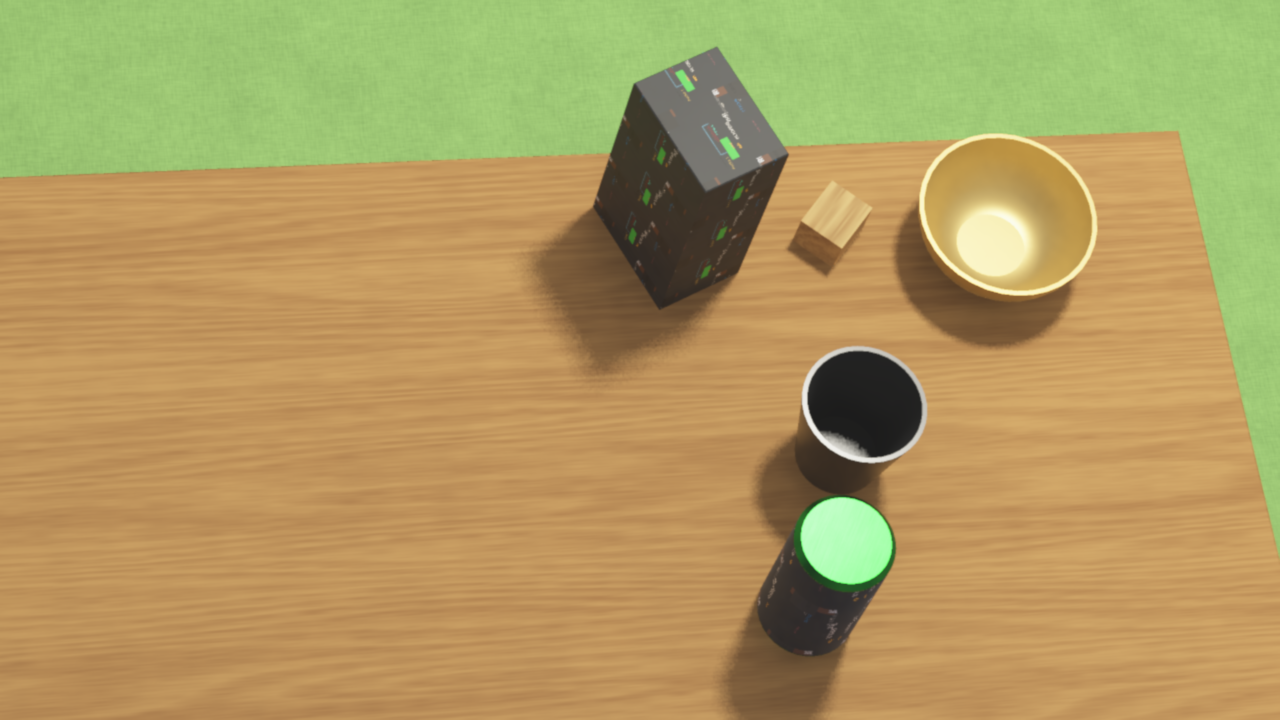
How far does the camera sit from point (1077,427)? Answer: Maybe 2.27 m.
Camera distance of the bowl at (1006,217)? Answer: Approximately 2.33 m.
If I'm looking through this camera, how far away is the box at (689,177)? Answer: Its depth is about 2.12 m.
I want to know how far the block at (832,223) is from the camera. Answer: About 2.28 m.
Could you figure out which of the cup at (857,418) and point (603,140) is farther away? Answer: I'd go with point (603,140).
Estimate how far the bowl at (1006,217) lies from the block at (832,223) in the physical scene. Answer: approx 0.14 m
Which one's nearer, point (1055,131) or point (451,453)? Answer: That would be point (451,453).
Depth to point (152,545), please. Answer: Roughly 2.12 m.
